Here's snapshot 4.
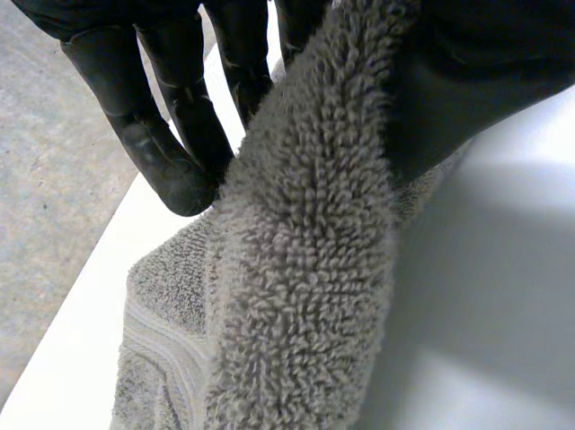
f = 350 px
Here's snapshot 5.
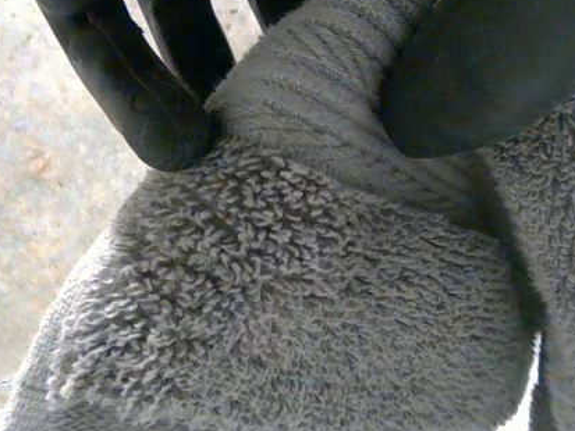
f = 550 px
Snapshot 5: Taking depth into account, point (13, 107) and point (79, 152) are 9.4 centimetres apart.
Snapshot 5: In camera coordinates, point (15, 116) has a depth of 69.1 centimetres.
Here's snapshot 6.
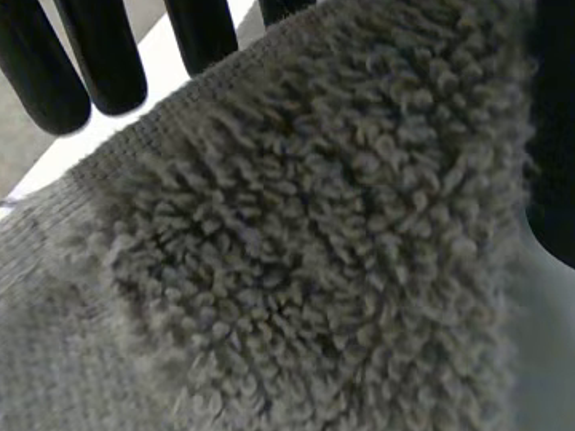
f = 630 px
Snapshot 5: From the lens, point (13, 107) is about 69.0 centimetres away.
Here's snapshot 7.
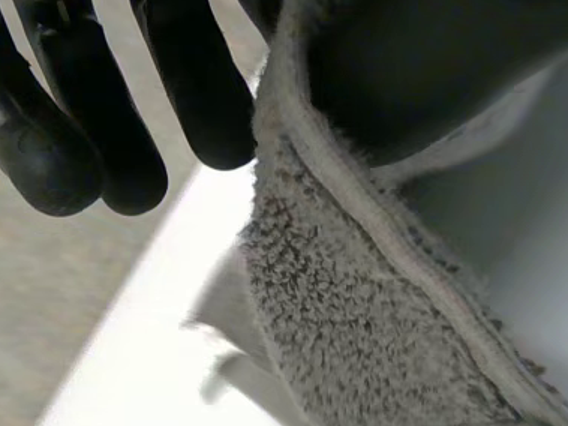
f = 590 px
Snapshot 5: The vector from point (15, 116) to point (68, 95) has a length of 6.6 centimetres.
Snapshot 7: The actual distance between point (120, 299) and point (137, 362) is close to 13.4 centimetres.
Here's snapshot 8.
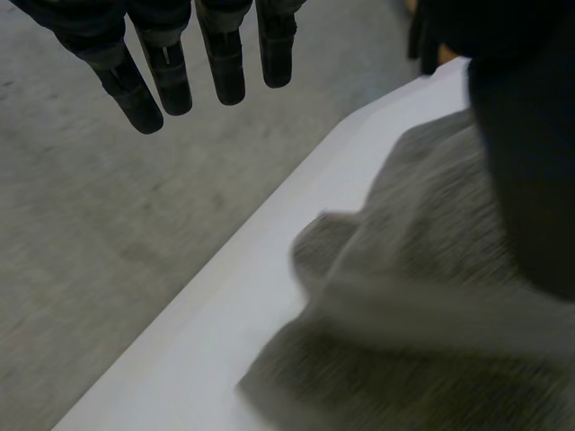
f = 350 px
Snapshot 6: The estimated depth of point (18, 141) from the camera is 63.1 centimetres.
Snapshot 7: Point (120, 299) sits 64.1 centimetres from the camera.
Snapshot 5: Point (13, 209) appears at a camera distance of 69.0 centimetres.
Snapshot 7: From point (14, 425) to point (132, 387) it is 21.3 centimetres.
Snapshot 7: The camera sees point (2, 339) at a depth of 60.2 centimetres.
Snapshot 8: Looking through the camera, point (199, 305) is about 52.9 centimetres away.
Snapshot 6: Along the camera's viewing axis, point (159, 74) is 56.0 centimetres out.
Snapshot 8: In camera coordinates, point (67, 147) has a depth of 57.2 centimetres.
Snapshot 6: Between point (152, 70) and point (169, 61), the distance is 2.5 centimetres.
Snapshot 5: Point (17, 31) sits 69.1 centimetres from the camera.
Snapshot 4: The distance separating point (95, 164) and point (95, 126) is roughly 6.6 centimetres.
